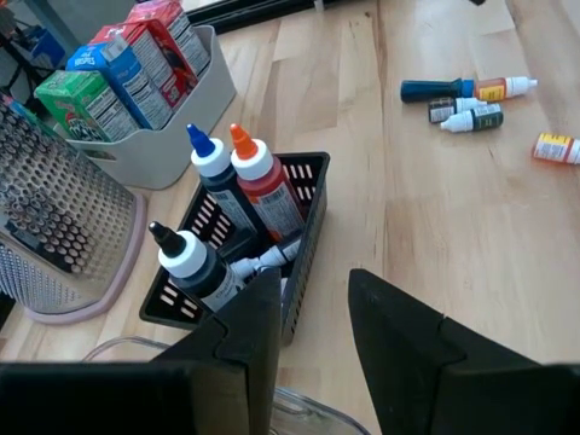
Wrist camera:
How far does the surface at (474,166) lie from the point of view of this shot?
32.7 centimeters
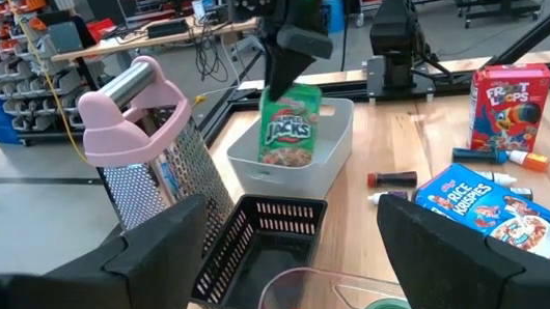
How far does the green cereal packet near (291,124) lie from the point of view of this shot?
44.5 centimeters
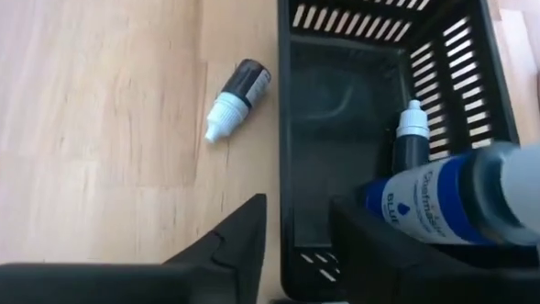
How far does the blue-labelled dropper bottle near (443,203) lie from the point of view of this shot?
10.7 centimeters
